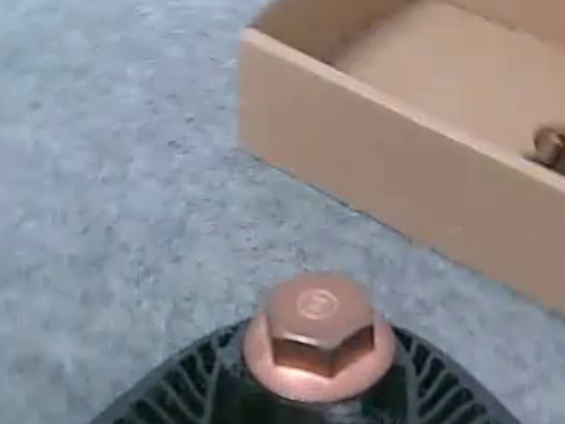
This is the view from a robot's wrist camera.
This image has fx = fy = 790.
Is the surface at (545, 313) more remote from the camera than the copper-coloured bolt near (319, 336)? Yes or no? Yes
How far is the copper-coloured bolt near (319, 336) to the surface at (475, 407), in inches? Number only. 1.0
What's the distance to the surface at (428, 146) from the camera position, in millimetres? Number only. 308
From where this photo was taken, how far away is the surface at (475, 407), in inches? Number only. 4.1
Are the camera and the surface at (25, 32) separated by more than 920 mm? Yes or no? No
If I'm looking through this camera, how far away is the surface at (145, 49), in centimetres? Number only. 42.5
